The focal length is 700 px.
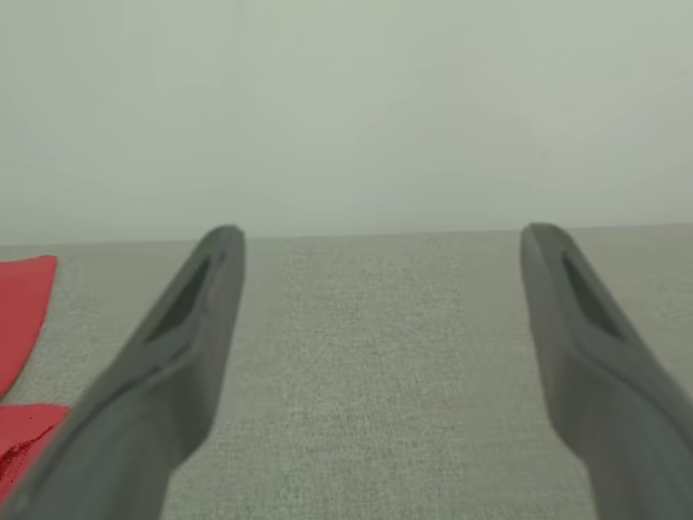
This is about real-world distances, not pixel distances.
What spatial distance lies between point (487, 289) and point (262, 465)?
18.4 centimetres

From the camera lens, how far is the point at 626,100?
0.623 metres

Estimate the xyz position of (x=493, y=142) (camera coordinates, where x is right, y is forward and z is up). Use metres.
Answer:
(0.137, 0.630, 0.109)

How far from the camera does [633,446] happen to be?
0.072 metres

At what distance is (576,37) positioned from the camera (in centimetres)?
59.3

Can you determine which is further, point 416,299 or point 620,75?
point 620,75

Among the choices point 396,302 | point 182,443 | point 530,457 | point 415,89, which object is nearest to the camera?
point 182,443

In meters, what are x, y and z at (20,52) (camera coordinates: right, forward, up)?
(-0.262, 0.561, 0.169)

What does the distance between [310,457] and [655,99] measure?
1.663 ft

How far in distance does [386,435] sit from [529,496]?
0.063 m

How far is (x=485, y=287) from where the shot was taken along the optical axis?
0.413 metres

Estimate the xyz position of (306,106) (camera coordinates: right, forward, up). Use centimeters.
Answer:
(-3.3, 60.1, 13.4)

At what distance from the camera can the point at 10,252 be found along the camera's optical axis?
0.477 meters

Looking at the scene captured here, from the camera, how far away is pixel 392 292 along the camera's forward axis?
1.333 feet

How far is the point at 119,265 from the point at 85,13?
23.3 cm

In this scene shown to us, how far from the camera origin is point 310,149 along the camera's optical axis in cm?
61.8

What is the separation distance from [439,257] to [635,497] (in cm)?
38.4

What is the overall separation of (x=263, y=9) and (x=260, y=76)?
0.181 feet

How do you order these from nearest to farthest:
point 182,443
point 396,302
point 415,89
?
point 182,443
point 396,302
point 415,89

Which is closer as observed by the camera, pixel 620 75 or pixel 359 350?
pixel 359 350

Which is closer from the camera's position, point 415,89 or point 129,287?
point 129,287

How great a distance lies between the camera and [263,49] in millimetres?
576

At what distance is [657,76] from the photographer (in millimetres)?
614
